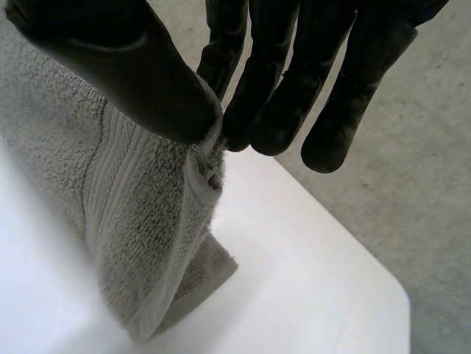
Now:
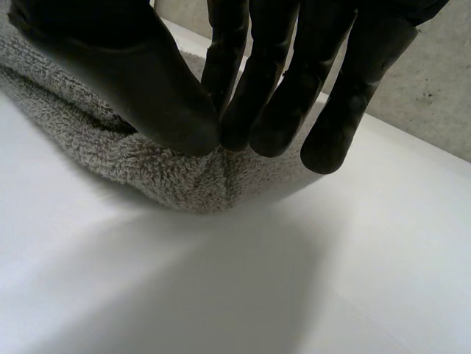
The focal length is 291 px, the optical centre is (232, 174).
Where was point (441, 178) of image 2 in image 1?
[266, 201]
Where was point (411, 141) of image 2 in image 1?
[272, 166]
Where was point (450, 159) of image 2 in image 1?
[292, 186]
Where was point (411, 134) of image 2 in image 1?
[277, 160]
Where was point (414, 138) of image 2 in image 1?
[277, 164]
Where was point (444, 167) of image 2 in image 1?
[281, 192]
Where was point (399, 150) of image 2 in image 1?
[253, 174]
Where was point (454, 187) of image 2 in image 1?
[270, 209]
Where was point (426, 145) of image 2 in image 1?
[281, 172]
